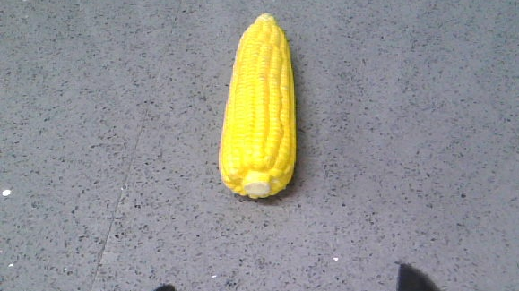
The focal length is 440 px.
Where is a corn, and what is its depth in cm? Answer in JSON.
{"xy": [257, 146], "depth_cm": 27.5}
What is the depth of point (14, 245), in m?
0.285
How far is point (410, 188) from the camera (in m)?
0.310
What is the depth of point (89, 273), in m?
0.274
